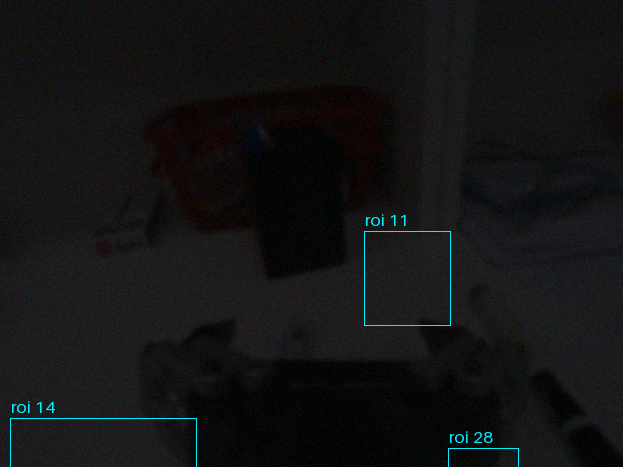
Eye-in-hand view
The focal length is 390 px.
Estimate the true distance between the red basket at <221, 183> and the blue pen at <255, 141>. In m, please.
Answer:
0.124
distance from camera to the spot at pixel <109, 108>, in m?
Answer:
0.503
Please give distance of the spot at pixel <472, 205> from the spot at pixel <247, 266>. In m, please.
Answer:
0.228
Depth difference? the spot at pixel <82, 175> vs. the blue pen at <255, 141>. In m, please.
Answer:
0.256
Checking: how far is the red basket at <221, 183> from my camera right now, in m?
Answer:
0.392
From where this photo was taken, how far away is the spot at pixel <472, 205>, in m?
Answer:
0.387
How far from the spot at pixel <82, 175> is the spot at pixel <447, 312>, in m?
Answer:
0.507
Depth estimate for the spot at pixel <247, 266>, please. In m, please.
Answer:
0.359
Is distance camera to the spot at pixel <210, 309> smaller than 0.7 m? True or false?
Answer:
True.
